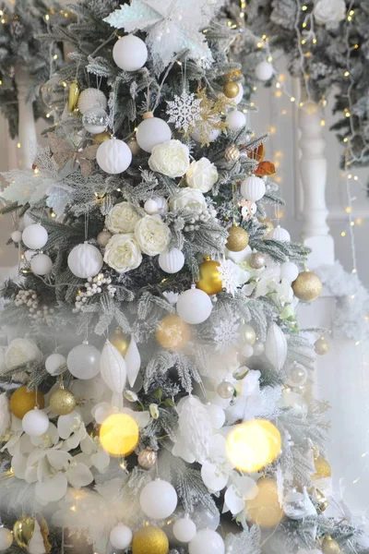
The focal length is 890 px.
Judging by the image, how wide do you think the silver glitter snowflake at column 184, row 111 is (m)? Leave out the unit. Answer: 0.09
Tell me if the white christmas ball ornament at column 158, row 499 would slide into a 0.06 meters opening without touching the sides. (Y/N) Answer: N
For this image, determine the depth of the white christmas ball ornament at column 158, row 499. Give it in m. Leave out the unit. Answer: 1.83
